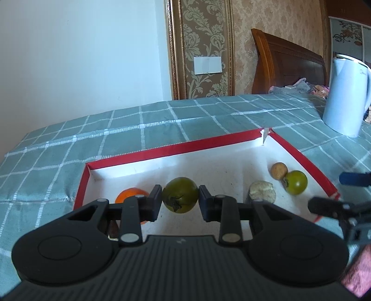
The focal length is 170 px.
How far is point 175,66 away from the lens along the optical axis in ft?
2.325

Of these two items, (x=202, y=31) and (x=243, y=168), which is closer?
(x=243, y=168)

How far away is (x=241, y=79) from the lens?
1013mm

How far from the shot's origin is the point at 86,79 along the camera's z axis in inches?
24.81

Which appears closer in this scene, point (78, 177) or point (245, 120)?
point (78, 177)

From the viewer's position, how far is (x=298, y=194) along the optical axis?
0.187m

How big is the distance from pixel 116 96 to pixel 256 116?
601 millimetres

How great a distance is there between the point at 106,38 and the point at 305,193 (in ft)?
2.732

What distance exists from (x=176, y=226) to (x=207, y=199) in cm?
9.3

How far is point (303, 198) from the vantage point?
0.616 ft

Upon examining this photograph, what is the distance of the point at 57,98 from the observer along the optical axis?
596 millimetres

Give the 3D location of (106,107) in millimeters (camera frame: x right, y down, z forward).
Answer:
(-342, -182, 730)

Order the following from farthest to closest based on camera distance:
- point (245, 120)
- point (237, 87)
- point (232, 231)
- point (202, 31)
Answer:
point (237, 87) > point (202, 31) > point (245, 120) > point (232, 231)

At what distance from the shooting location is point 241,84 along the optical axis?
103.0 centimetres

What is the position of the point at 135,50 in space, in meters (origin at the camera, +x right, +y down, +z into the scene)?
(-0.207, -0.436, 0.678)

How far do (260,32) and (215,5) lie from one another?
40.6cm

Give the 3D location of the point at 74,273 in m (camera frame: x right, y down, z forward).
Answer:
(-0.033, 0.040, 0.035)

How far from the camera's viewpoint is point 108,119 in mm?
471

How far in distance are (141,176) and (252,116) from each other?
0.333 metres

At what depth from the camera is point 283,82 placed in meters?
1.056

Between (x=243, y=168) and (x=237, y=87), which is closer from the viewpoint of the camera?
(x=243, y=168)

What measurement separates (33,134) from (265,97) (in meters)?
0.869

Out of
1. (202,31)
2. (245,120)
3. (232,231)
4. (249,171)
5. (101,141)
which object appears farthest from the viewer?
(202,31)
